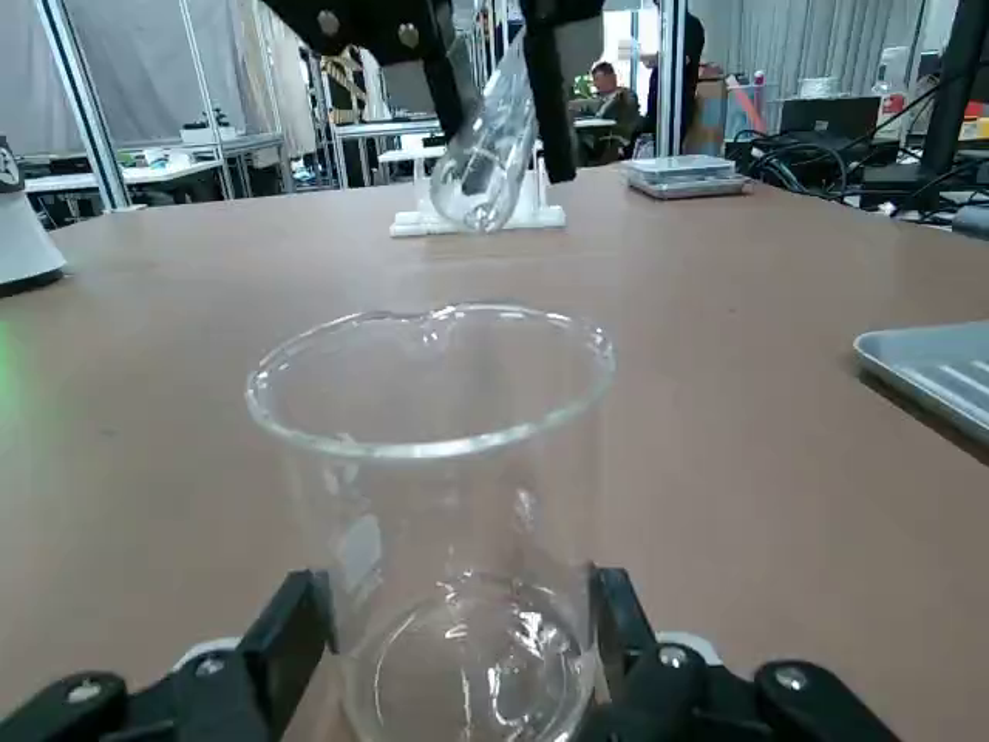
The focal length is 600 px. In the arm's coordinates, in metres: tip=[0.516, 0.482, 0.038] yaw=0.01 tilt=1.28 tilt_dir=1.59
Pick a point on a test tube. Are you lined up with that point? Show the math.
Test tube: pixel (487, 146)
Spot straight below the gripper: (463, 583)
Error right in the picture ~ 0.012 m
Error up in the picture ~ 0.181 m
Picture right, in the arm's axes = (cos(yaw), sin(yaw)) = (cos(0.01), sin(0.01)) = (1.000, 0.010)
Picture up, in the arm's axes = (-sin(yaw), cos(yaw)) = (-0.010, 1.000)
Move = error right * picture right + error up * picture up = 0.012 * (1.000, 0.010) + 0.181 * (-0.010, 1.000) = (0.010, 0.181) m
New position = tip + move = (0.516, 0.482) + (0.010, 0.181) = (0.526, 0.663) m
Distance to move = sqrt(0.010**2 + 0.181**2) = 0.181 m
Lined up (within 0.02 m)? 0.181 >= 0.02, so no
